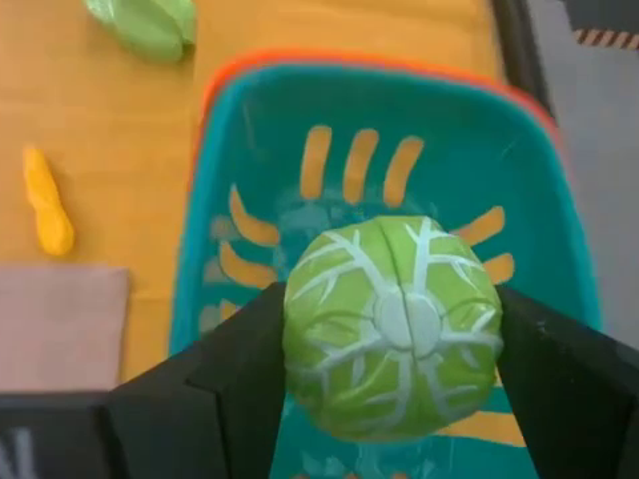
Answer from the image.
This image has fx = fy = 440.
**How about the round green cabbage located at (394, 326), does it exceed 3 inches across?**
no

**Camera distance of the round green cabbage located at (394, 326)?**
About 3.2 inches from the camera.

